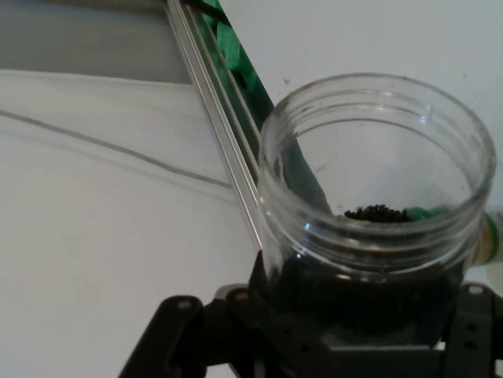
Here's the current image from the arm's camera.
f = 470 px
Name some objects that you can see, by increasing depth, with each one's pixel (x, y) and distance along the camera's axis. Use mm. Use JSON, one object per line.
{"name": "metal rail", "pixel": [236, 131], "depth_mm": 755}
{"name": "green cloth", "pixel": [236, 59], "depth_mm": 840}

